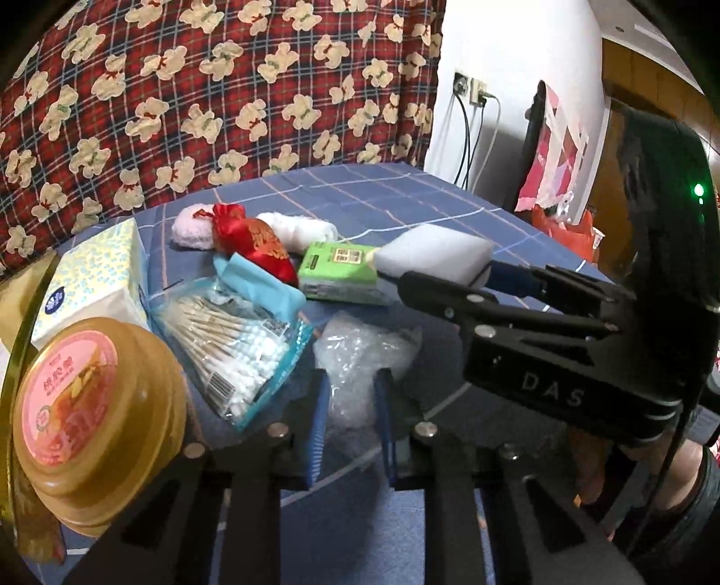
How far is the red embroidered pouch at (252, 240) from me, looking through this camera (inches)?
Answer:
6.8 inches
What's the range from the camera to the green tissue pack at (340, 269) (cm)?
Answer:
19.1 centimeters
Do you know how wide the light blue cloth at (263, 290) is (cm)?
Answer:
2.1 centimeters
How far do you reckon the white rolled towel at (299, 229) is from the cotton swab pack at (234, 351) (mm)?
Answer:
133 millimeters
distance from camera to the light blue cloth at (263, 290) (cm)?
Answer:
16.4 centimeters
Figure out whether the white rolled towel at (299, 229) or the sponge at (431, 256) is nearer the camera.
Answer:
the sponge
